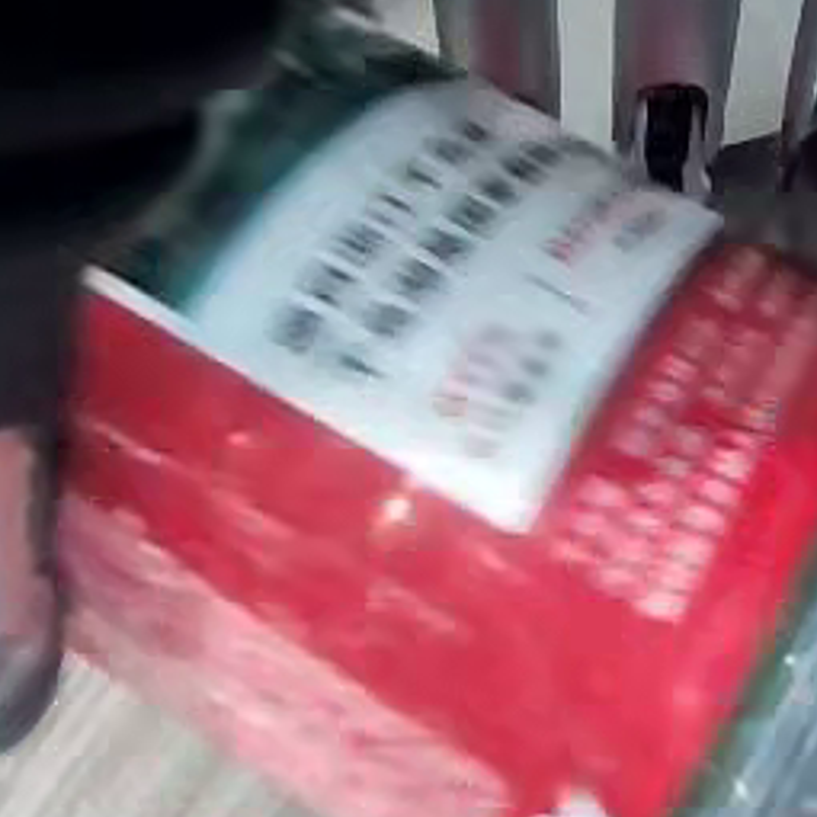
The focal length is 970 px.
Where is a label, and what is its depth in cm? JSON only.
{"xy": [475, 587], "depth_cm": 6.0}
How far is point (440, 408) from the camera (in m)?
0.061
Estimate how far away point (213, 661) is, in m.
0.073
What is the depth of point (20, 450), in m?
0.069
